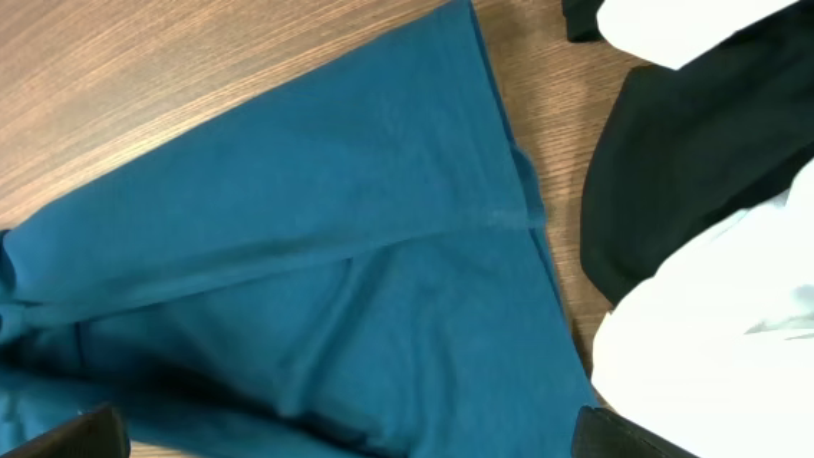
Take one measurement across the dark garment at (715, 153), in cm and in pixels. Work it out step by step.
Actual size ≈ 8.1 cm
Edges: (656, 66), (750, 206)
Size in pixels = √((750 - 656)² + (206 - 66)²) = 169 px
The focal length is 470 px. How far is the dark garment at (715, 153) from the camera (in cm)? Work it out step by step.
Distance from the camera = focal length × actual size / size in pixels = 470 × 8.1 / 169 = 22.5 cm
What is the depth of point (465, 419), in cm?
31.7
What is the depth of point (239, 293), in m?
0.376
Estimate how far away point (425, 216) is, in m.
0.296
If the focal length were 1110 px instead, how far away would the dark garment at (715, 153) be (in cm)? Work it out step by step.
Distance from the camera = focal length × actual size / size in pixels = 1110 × 8.1 / 169 = 53.2 cm
